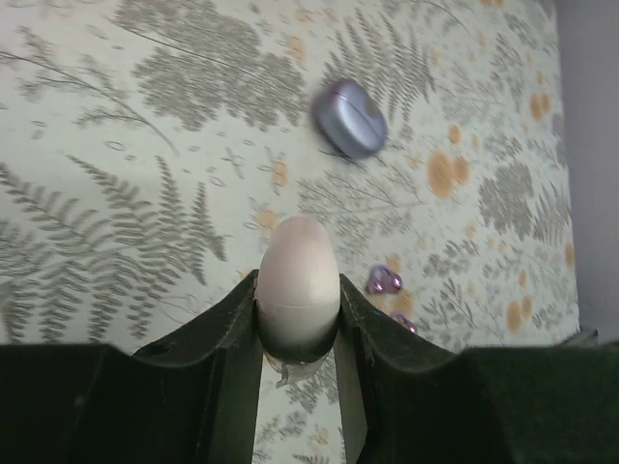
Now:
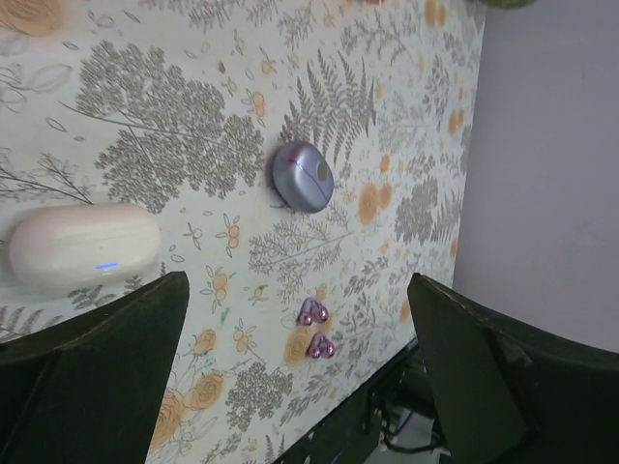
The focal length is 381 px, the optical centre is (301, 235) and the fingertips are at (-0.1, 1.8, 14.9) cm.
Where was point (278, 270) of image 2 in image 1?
[335, 223]
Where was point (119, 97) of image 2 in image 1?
[154, 18]
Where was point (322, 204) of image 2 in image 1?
[375, 145]
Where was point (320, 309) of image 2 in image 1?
[393, 278]
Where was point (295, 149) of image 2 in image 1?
[338, 84]
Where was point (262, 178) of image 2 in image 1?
[307, 120]
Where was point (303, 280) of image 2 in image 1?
[368, 243]
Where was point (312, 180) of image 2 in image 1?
[359, 114]
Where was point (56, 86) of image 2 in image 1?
[97, 0]
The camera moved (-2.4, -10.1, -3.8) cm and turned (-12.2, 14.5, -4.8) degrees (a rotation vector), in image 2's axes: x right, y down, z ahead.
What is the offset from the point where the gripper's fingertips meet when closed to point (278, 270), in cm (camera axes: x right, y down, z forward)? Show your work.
Same point in image 1: (335, 223)
Lens distortion: small
With the camera's turn undone = (335, 223) rotated by (12.2, -14.5, 4.8) degrees = (242, 138)
Disparity in y = 138 − 270 = -132 px
Pixels from centre = 138 − 235 = -97 px
Depth = (focal length × move down − pixels from centre × move ahead) / disparity = (381 × (-10.1) − (-97) × (-3.8)) / (-132) = (-3848.1 − 368.6) / (-132) = -4216.7 / (-132) = 31.9 cm
Right of the camera = (x − centre x) × depth / focal length = (278 − 301) × 31.9 / 381 = -1.9 cm
Down from the camera = (y − centre y) × depth / focal length = (270 − 235) × 31.9 / 381 = 2.9 cm
Offset = (right, down, depth) − fingertips = (-1.9, 2.9, 31.9) − (-0.1, 1.8, 14.9) = (-1.8, 1.1, 17.0) cm
Is that point where the fingertips would close? no
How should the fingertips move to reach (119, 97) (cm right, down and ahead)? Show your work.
Same point in image 1: (154, 18)
Lens distortion: small
With the camera's turn undone = (154, 18) rotated by (12.2, -14.5, 4.8) degrees = (16, -178)
Disparity in y = -178 − 97 = -275 px
Pixels from centre = -178 − 235 = -413 px
Depth = (focal length × move down − pixels from centre × move ahead) / disparity = (381 × (-10.1) − (-413) × (-3.8)) / (-275) = (-3848.1 − 1569.4) / (-275) = -5417.5 / (-275) = 19.7 cm
Right of the camera ≈ -9.6 cm
Down from the camera ≈ -7.3 cm
Offset = (right, down, depth) − fingertips = (-9.6, -7.3, 19.7) − (-0.1, 1.8, 14.9) = (-9.5, -9.1, 4.8) cm
Is that point where the fingertips would close? no
